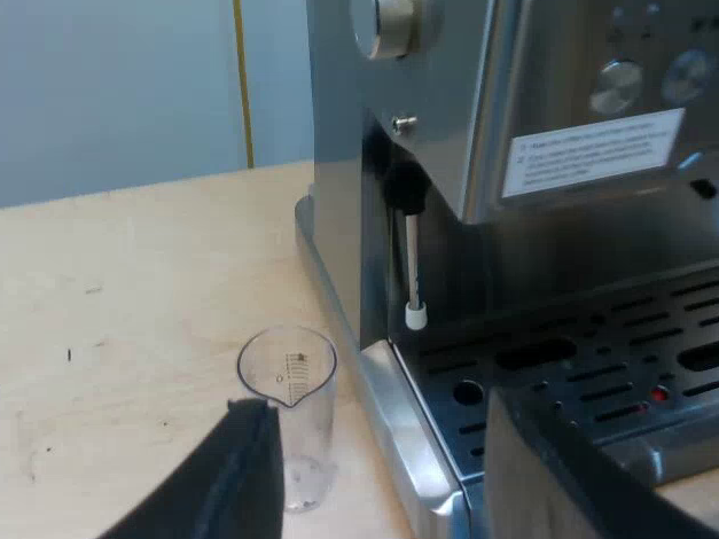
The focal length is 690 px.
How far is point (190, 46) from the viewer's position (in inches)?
42.21

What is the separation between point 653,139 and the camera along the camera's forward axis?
0.858 ft

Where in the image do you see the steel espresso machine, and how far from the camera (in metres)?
[540, 169], 0.252 metres

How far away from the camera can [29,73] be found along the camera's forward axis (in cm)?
101.9

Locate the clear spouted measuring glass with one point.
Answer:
(290, 404)

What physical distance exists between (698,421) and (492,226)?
165 millimetres

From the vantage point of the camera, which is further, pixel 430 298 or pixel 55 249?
pixel 55 249

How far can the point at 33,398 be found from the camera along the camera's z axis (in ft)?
1.59

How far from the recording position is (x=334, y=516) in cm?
41.6

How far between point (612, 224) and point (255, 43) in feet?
2.63

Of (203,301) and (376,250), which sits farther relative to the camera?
(203,301)

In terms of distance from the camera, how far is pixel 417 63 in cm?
27.8

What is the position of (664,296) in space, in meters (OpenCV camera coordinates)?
(0.212, 0.019, 0.484)

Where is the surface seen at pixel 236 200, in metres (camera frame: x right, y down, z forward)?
(-0.117, -0.066, 0.668)

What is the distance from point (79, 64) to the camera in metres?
1.03

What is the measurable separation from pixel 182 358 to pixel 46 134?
2.344 ft

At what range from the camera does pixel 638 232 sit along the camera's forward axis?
0.46 meters

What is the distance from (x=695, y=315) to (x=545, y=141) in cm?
28.6

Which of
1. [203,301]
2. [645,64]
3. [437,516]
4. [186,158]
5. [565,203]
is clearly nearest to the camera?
[645,64]
